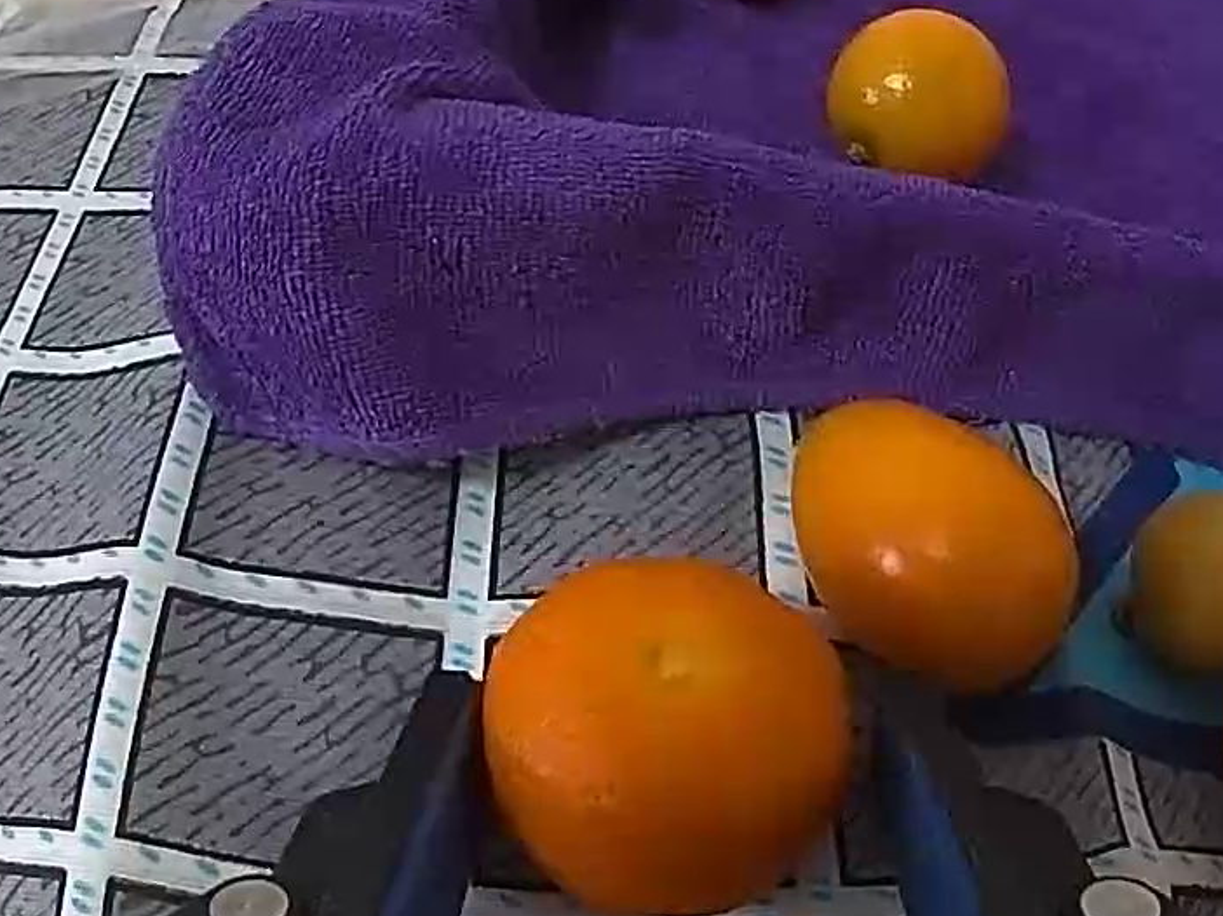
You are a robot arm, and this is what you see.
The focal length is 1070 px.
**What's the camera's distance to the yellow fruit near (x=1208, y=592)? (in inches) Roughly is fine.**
Somewhere near 5 inches.

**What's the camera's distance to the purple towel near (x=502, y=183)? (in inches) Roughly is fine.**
Somewhere near 5 inches.

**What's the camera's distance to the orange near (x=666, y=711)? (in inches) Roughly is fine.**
Somewhere near 4 inches.

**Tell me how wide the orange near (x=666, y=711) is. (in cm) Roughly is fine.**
I'd estimate 4 centimetres.

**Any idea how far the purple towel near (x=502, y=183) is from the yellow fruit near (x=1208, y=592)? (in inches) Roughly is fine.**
They're about 4 inches apart.

